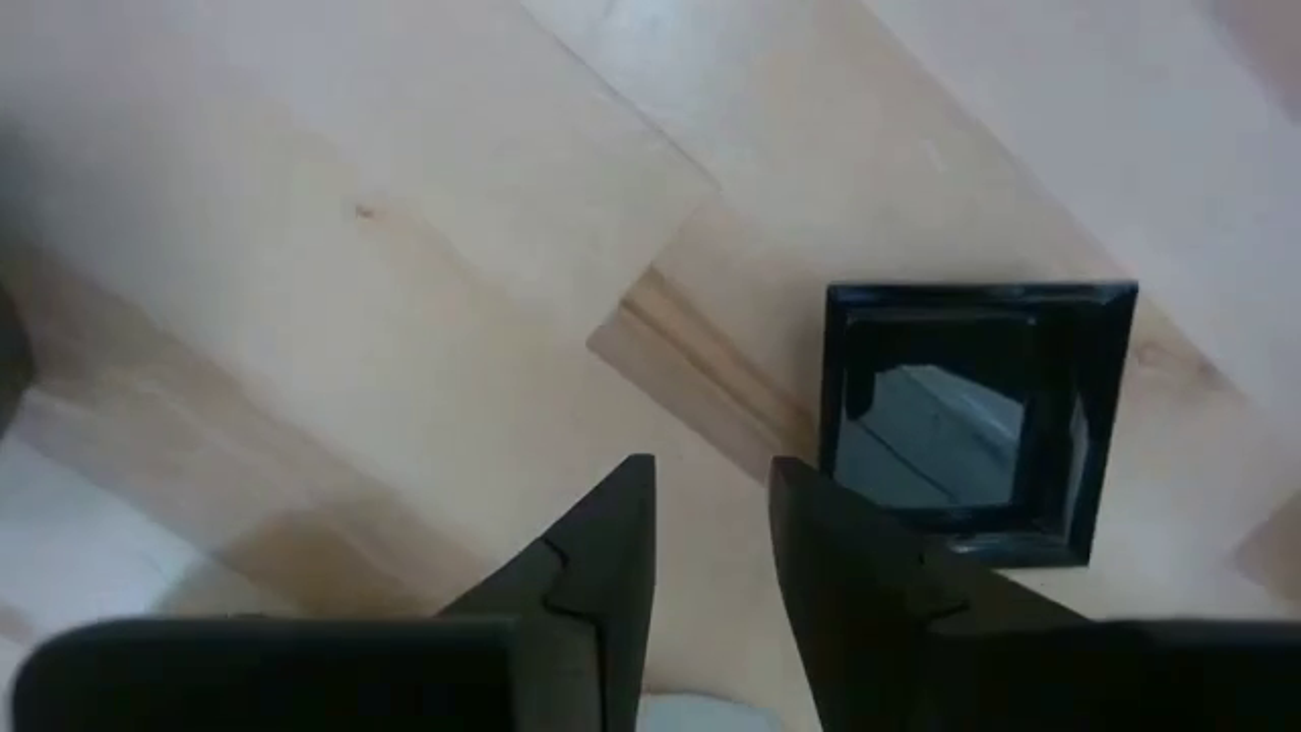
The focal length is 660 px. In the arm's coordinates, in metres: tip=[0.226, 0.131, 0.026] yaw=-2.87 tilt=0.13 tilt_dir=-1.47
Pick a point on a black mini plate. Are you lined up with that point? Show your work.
Black mini plate: pixel (972, 369)
Going straight down, the gripper lands at: (694, 419)
Gap right in the picture ≈ 0.058 m
Gap up in the picture ≈ 0.012 m
Picture right, in the arm's axes = (cos(yaw), sin(yaw)) = (cos(-2.87), sin(-2.87)) = (-0.963, -0.268)
Picture up, in the arm's axes = (-sin(yaw), cos(yaw)) = (0.268, -0.963)
Move = gap right × picture right + gap up × picture up = 0.058 × (-0.963, -0.268) + 0.012 × (0.268, -0.963) = (-0.053, -0.027) m
New position = tip + move = (0.226, 0.131) + (-0.053, -0.027) = (0.173, 0.104) m
Distance to move = √((-0.053)² + (-0.027)²) = 0.059 m
Lined up (within 0.02 m)? 0.059 ≥ 0.02, so no
